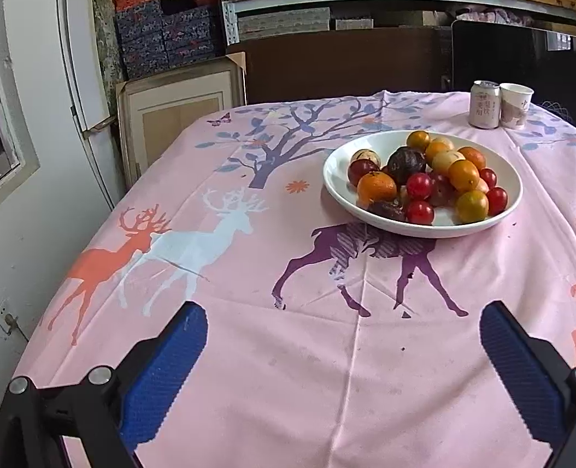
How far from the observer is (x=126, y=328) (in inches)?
11.39

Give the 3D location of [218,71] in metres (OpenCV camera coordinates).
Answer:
(-0.313, -0.667, 1.274)

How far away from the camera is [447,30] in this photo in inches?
42.49

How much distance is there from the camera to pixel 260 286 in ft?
1.070

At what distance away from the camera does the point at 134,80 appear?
1.371 meters

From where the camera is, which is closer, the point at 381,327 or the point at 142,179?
the point at 381,327

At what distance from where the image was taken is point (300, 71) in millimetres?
1280

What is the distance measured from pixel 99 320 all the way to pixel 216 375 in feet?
0.482

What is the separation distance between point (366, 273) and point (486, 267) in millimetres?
121

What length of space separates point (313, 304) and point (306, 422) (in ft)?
0.376

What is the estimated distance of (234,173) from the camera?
1.727 feet

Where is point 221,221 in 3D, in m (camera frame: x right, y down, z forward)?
(-0.085, -0.015, 0.420)

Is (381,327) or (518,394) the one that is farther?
(381,327)

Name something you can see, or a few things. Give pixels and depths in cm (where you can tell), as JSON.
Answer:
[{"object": "paper cup", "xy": [516, 105], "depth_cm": 50.8}, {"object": "white plate", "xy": [342, 193]}, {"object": "drink can", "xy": [485, 104], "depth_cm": 53.0}]

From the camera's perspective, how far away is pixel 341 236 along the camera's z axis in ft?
1.211

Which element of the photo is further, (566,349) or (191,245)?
(191,245)

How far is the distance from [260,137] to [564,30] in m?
1.444

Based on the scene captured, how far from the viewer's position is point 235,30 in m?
1.251
